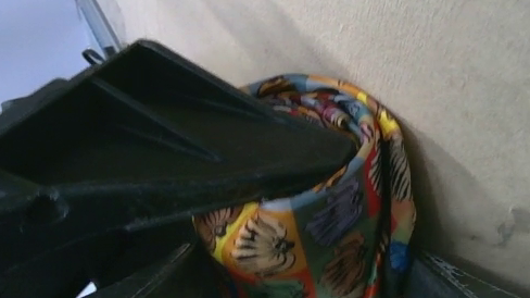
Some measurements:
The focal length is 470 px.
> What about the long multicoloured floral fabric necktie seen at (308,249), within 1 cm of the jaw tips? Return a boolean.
false
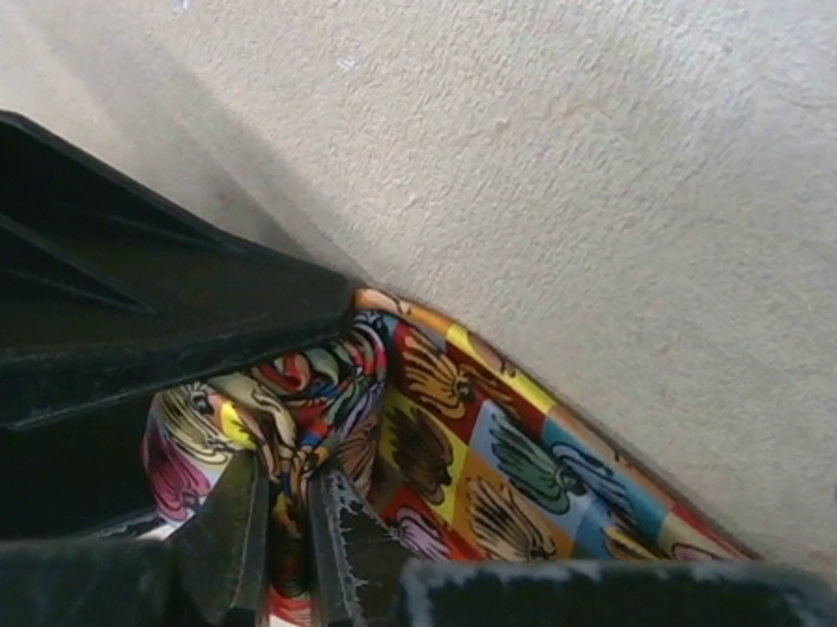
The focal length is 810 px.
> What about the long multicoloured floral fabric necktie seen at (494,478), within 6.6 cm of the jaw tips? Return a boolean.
true
